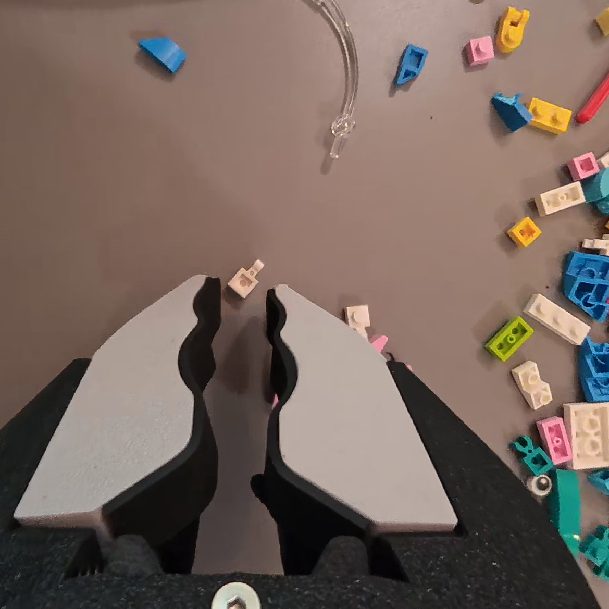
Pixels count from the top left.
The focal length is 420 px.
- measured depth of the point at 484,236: 17.3 cm
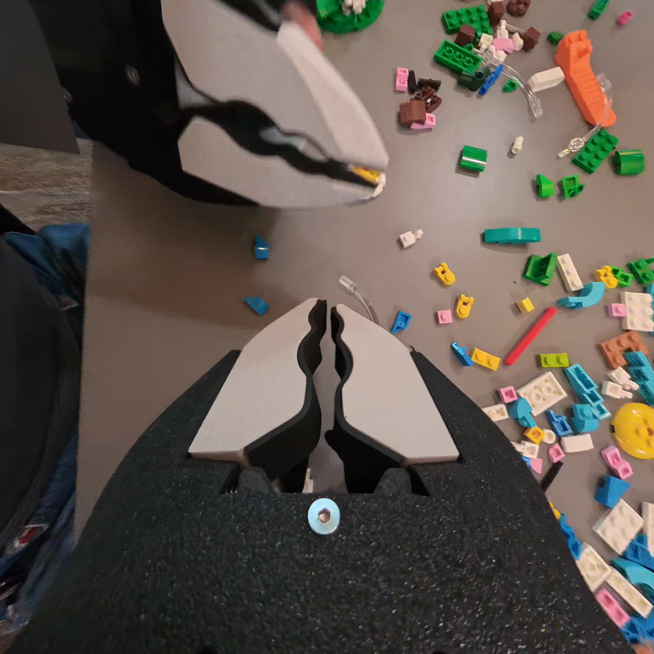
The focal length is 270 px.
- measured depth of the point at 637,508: 15.7 cm
